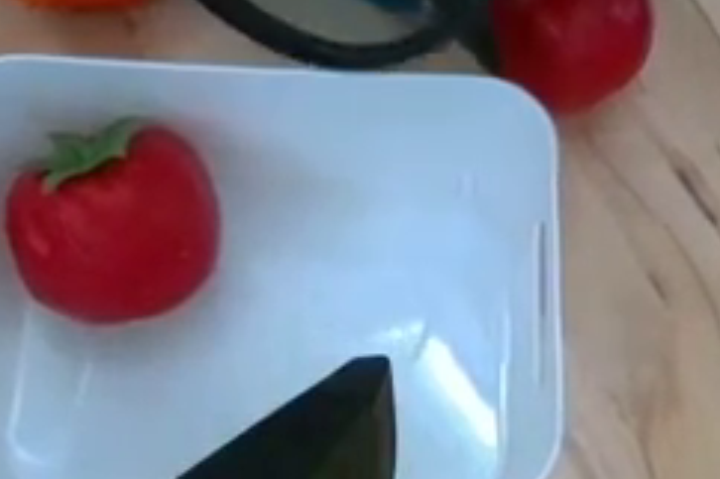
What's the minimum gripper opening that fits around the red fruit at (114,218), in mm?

About 65 mm.

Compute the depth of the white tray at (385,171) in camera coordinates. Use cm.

About 36.5 cm.

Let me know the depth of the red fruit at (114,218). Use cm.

About 30.8 cm.

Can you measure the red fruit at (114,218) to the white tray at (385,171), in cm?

About 9.9 cm.

